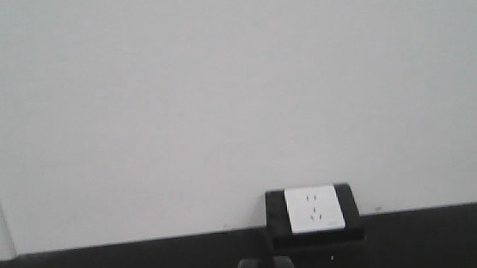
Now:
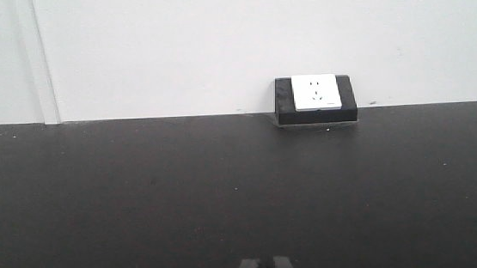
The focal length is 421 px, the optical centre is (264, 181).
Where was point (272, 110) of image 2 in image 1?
[263, 224]
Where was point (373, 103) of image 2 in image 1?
[379, 209]
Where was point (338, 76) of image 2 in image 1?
[337, 187]
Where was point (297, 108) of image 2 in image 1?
[294, 231]
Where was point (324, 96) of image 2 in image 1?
[324, 214]
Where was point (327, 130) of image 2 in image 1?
[331, 257]
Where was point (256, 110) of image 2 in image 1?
[245, 225]
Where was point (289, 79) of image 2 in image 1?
[281, 193]
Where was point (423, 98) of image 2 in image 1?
[435, 200]
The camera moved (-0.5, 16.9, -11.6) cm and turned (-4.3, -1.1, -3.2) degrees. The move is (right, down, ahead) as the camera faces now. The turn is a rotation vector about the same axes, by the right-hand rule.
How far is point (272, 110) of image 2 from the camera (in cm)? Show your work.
Same point in image 1: (263, 224)
Lens distortion: small
Corrected for the turn = (263, 224) rotated by (4.3, 1.1, 3.2) degrees = (270, 192)
Disparity in y = 192 - 110 = 82 px
Pixels from centre = 192 - 181 = 11 px
Depth = (focal length * move down - pixels from centre * move ahead) / disparity = (421 * 16.9 - 11 * (-11.6)) / 82 = (7114.9 - (-127.6)) / 82 = 7242.5 / 82 = 88.3 cm
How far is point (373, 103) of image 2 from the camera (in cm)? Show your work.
Same point in image 1: (379, 209)
Lens distortion: small
Corrected for the turn = (379, 209) rotated by (4.3, 1.1, 3.2) degrees = (387, 184)
Disparity in y = 184 - 103 = 81 px
Pixels from centre = 184 - 181 = 3 px
Depth = (focal length * move down - pixels from centre * move ahead) / disparity = (421 * 16.9 - 3 * (-11.6)) / 81 = (7114.9 - (-34.8)) / 81 = 7149.7 / 81 = 88.3 cm
